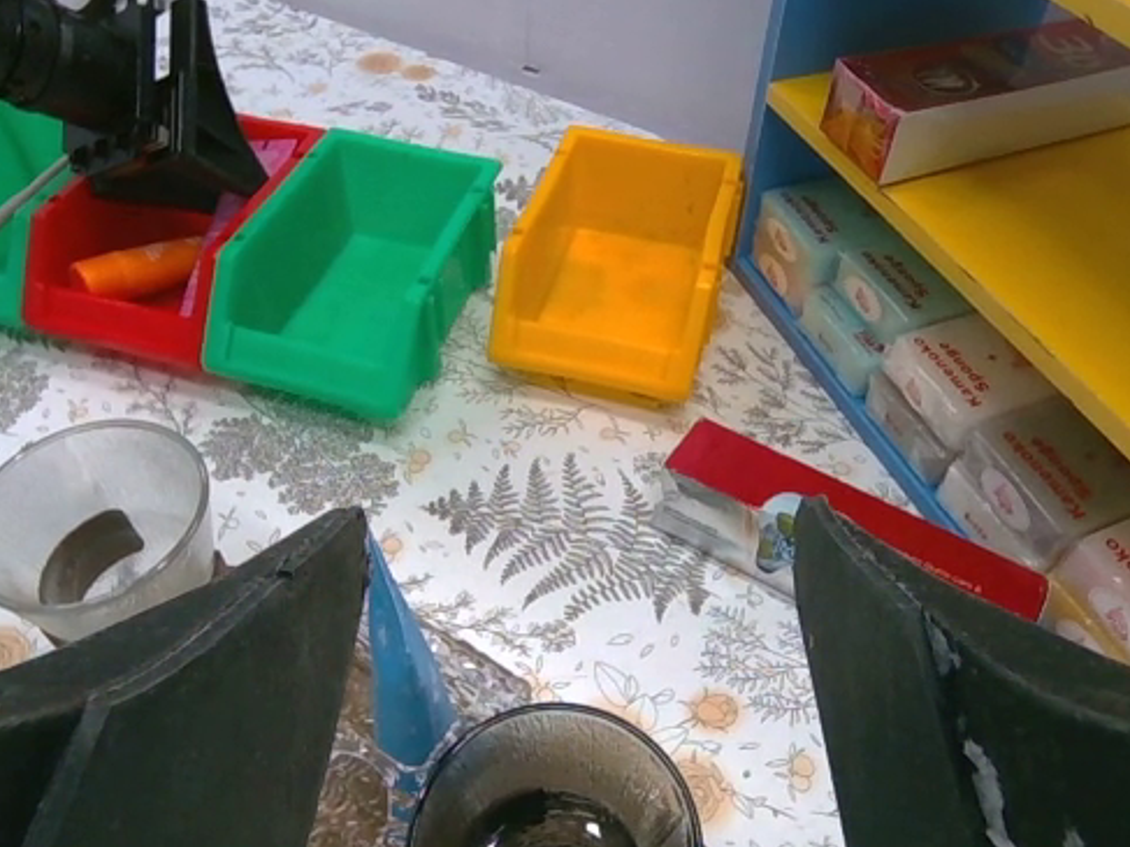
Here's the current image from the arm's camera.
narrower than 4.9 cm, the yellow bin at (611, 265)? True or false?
false
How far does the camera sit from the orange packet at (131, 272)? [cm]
Approximately 55.2 cm.
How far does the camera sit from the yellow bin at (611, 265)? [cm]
I'd estimate 63.0 cm.
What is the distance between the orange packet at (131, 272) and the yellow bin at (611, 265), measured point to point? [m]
It's about 0.305 m.
